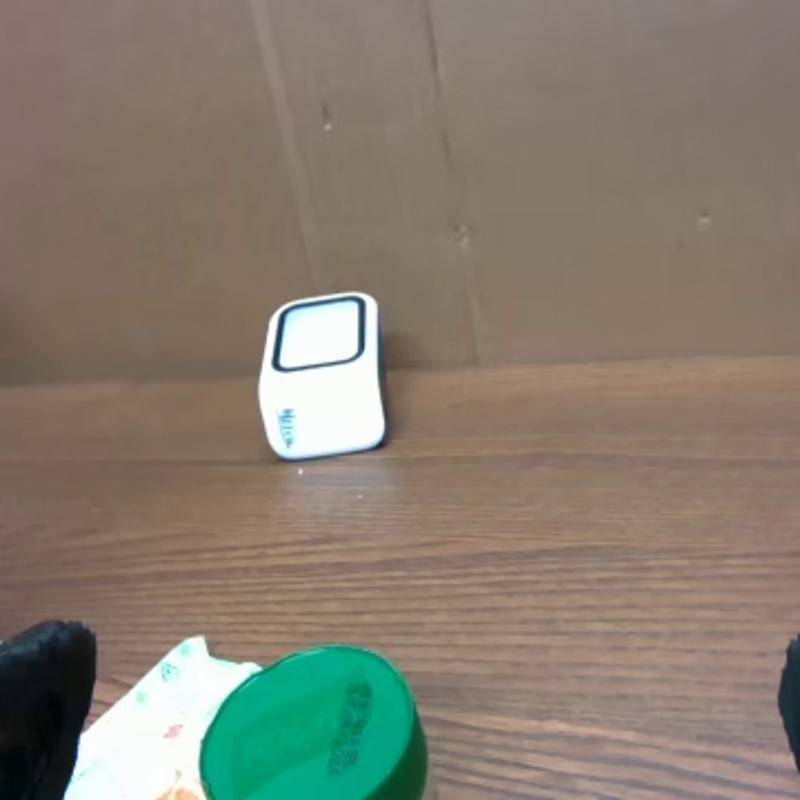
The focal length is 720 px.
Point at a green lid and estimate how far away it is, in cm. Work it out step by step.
Location: (316, 730)
Opposite edges: (212, 723), (418, 723)
Size in pixels = 418 − 212 = 206 px
Actual size ≈ 6.4 cm
Depth = focal length × actual size / size in pixels = 720 × 6.4 / 206 = 22.4 cm
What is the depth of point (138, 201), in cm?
68.4
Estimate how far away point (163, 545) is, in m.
0.47
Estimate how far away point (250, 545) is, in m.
0.45
